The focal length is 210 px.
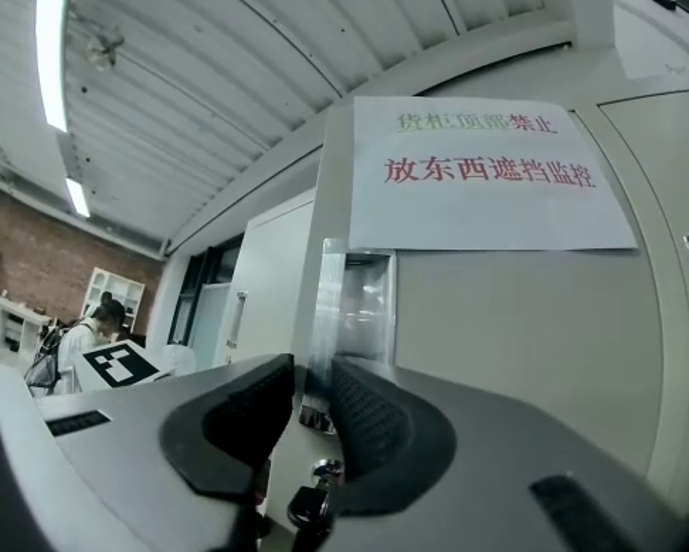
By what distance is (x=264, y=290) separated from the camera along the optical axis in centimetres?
33.9

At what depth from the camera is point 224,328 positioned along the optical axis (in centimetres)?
38.2

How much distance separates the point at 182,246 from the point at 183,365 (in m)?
2.708

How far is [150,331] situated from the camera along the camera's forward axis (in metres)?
2.911

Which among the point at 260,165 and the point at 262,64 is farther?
the point at 260,165

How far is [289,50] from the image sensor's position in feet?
2.443

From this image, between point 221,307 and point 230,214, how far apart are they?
3.353 ft

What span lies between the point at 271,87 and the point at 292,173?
585 millimetres

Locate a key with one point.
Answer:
(312, 503)

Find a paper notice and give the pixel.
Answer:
(491, 175)

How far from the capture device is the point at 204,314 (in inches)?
93.83

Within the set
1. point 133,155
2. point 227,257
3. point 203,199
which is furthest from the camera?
point 227,257

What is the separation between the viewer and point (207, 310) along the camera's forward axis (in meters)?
2.368

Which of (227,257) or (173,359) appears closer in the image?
(173,359)

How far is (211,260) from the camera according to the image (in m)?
2.783

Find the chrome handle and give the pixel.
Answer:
[355, 302]

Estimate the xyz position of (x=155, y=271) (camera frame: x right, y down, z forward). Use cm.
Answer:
(-397.1, 2.0, 350.3)

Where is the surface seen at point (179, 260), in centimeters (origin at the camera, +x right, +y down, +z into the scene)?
(-299.5, -21.8, 321.0)

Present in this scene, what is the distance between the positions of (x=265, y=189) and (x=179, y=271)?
116.78 inches

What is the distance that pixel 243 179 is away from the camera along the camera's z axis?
67.08 inches
